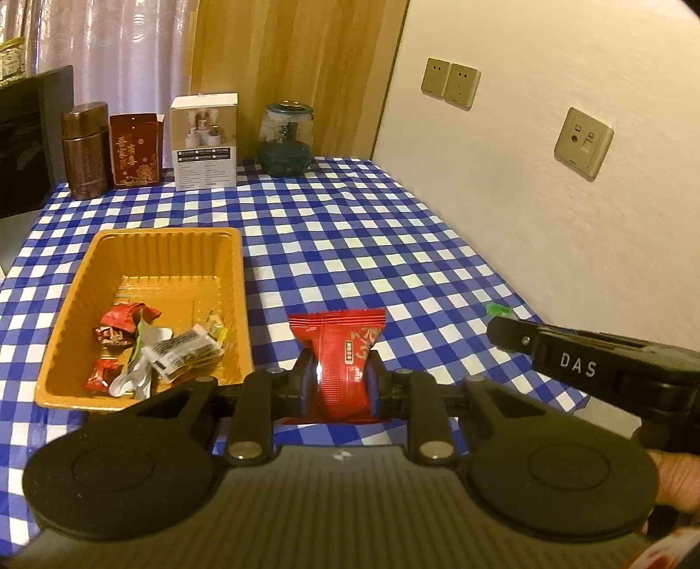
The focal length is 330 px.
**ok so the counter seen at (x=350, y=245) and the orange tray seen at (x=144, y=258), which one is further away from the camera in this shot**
The counter.

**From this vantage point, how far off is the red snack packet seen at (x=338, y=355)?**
Approx. 14.2 centimeters.

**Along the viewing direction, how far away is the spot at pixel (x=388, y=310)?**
Approx. 44.3 centimeters.

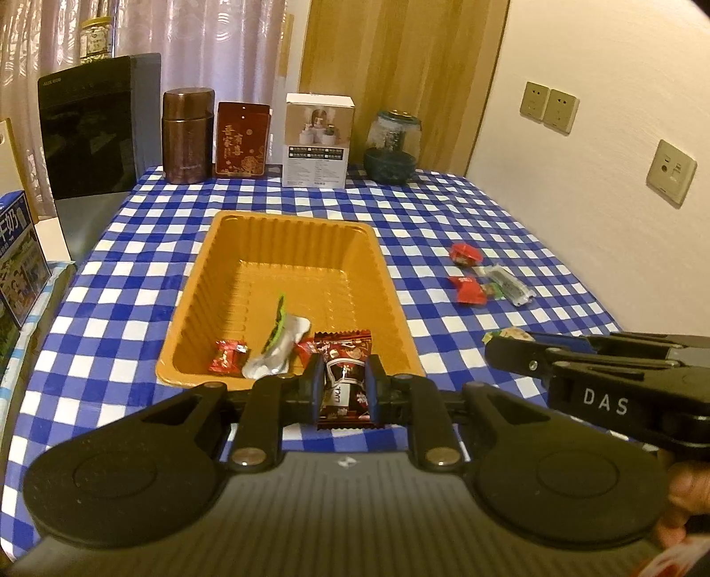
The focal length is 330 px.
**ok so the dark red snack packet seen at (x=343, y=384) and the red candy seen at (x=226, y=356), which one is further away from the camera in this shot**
The red candy.

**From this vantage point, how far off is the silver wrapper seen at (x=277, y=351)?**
Approx. 30.5 centimeters.

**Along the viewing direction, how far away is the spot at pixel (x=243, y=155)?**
Approx. 63.0 centimeters.

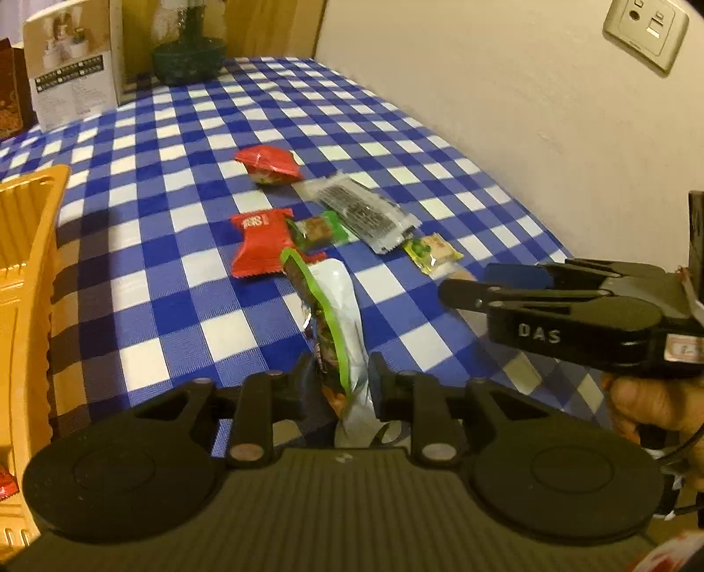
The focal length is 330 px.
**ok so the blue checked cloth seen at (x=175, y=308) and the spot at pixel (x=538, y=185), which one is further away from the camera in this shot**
The spot at pixel (x=538, y=185).

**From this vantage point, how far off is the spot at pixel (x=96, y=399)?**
Approx. 13.5 centimeters.

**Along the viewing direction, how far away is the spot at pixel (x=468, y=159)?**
Approx. 39.4 centimeters.

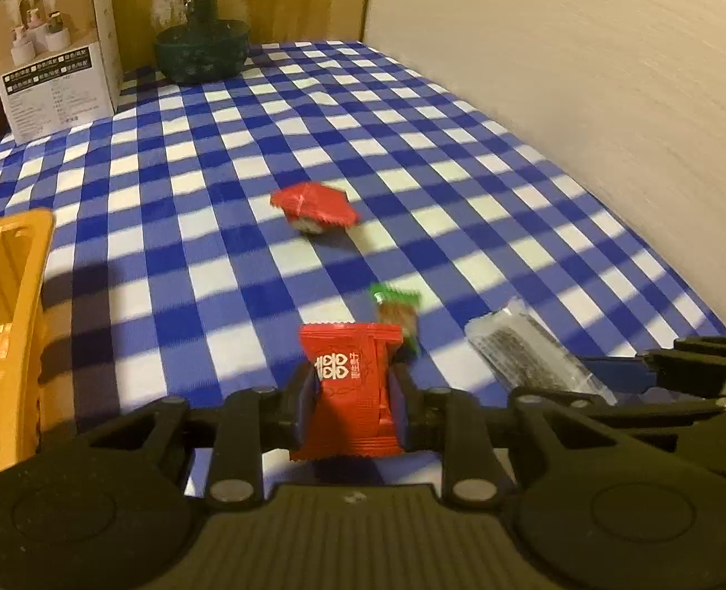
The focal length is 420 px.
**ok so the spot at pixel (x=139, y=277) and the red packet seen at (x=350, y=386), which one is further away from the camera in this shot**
The spot at pixel (x=139, y=277).

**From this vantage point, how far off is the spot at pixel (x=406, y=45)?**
Approx. 52.8 centimeters.

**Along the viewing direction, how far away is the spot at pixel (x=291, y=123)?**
Approx. 37.4 centimeters.

